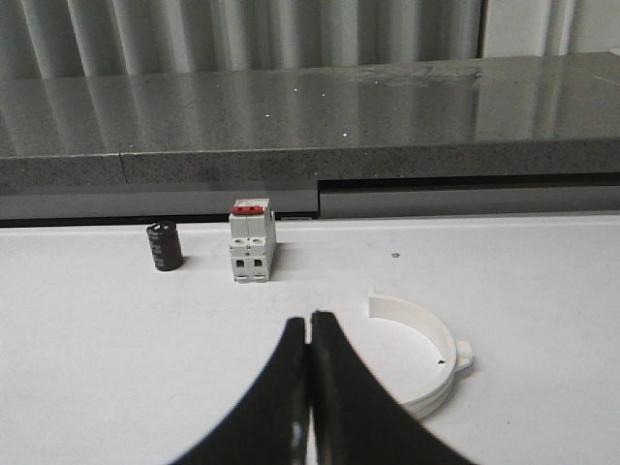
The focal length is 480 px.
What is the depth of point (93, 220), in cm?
61.6
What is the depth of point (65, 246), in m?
0.565
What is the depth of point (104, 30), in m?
1.077
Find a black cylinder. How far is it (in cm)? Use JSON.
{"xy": [162, 232], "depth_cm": 48.7}
